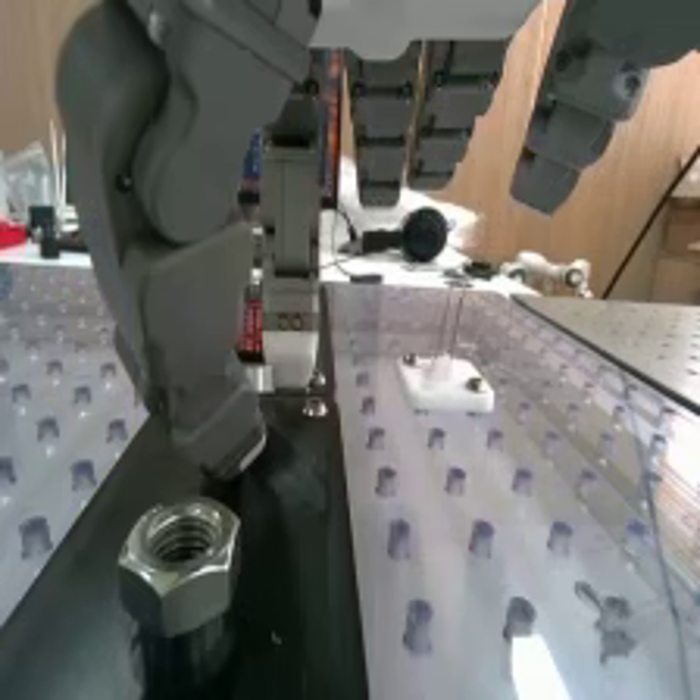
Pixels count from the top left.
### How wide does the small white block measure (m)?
0.027 m.

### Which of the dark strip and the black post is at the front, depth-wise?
The black post.

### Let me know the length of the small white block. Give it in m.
0.040 m.

